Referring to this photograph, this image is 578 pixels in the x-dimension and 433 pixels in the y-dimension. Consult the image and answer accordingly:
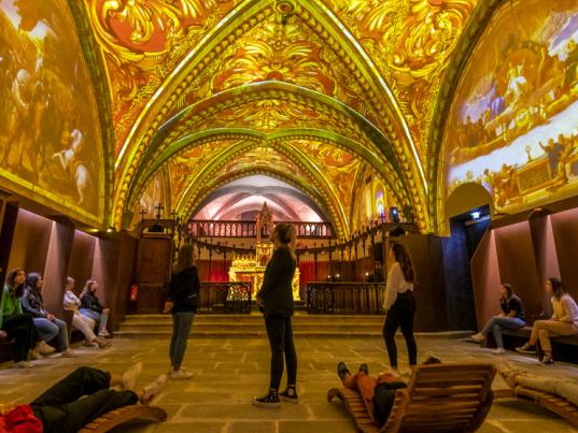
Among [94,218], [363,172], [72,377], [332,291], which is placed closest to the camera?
[72,377]

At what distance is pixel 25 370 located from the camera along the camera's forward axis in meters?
4.06

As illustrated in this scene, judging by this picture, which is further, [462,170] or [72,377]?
[462,170]

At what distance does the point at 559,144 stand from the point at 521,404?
4.46 meters

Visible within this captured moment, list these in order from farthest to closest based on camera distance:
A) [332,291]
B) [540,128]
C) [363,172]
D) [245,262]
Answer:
[363,172] > [245,262] > [332,291] > [540,128]

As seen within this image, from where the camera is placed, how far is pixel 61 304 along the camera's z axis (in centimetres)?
607

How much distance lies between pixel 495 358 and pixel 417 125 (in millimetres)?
5777

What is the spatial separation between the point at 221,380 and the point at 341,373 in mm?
1305

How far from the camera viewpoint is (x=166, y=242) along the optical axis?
372 inches

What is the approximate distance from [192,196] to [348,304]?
28.7 ft

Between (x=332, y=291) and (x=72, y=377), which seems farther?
(x=332, y=291)

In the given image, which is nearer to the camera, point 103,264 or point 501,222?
point 501,222

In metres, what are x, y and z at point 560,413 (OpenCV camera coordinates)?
(1.88, 1.37, 2.52)

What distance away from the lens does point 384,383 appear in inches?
89.8

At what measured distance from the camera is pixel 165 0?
6662mm

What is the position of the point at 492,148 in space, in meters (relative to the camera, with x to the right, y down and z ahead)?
(4.13, -1.39, 7.19)

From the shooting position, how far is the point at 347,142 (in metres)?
12.1

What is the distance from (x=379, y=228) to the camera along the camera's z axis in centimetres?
994

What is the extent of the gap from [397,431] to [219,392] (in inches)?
74.9

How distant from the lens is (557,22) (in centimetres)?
566

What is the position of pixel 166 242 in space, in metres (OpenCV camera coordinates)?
(-3.39, 0.70, 9.46)

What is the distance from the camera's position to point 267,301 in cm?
281

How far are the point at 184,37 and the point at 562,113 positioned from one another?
7.25 m
